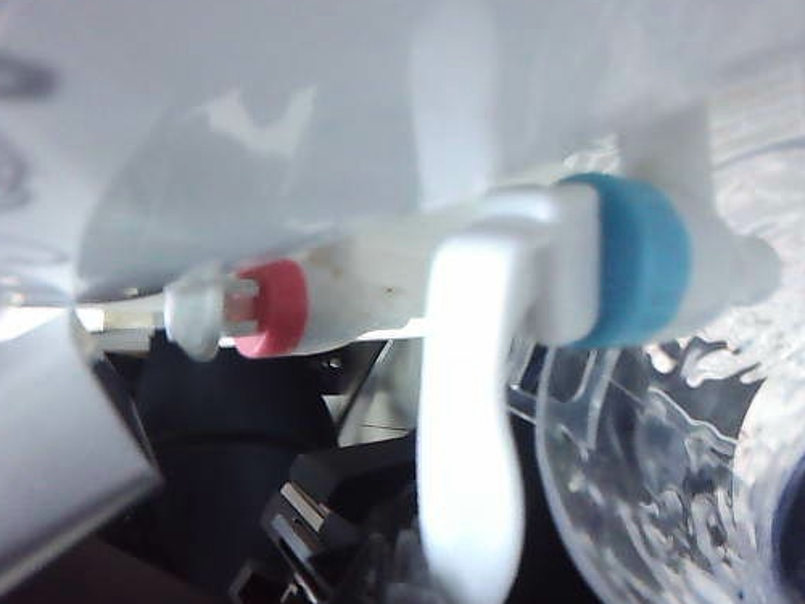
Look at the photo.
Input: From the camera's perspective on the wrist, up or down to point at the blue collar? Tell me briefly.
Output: Move up in the image.
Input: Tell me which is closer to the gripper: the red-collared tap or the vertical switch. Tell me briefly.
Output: Should be the vertical switch.
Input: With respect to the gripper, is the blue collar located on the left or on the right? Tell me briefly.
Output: That's right.
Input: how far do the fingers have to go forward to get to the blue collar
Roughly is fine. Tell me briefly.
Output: Approximately 2 centimetres.
